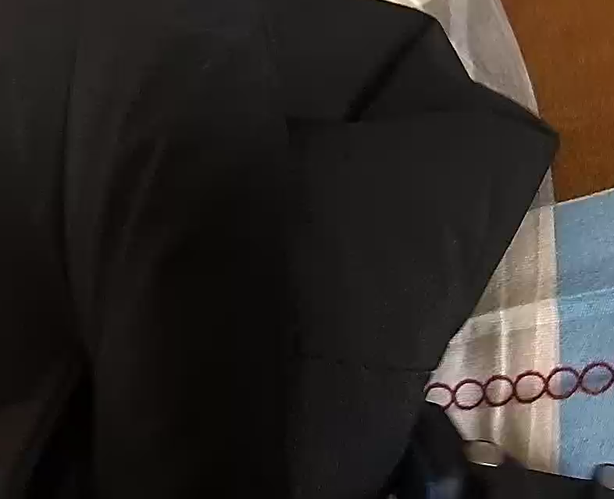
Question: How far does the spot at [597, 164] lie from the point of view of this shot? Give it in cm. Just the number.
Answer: 9.0

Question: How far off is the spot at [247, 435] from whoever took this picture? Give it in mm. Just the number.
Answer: 82

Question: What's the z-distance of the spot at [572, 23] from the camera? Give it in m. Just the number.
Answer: 0.096

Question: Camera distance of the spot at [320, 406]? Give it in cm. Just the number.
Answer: 8.8

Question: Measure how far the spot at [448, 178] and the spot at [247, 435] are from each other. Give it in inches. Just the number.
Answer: 2.6

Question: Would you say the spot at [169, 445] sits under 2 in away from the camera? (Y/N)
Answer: N

